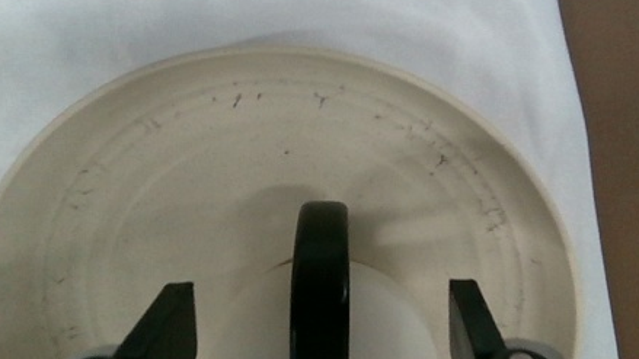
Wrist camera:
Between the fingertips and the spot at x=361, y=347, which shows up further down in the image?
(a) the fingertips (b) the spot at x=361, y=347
(b) the spot at x=361, y=347
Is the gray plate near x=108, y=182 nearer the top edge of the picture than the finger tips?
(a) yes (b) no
(a) yes
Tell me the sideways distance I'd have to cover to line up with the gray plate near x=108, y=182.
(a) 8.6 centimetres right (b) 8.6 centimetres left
(b) 8.6 centimetres left
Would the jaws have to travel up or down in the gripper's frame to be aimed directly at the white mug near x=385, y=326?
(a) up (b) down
(b) down
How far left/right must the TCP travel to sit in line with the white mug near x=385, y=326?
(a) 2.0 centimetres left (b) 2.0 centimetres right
(b) 2.0 centimetres right
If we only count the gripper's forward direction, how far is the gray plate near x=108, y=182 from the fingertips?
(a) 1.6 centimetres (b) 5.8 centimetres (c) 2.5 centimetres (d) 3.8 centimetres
(b) 5.8 centimetres
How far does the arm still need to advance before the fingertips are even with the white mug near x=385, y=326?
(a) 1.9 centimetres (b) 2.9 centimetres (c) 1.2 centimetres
(b) 2.9 centimetres
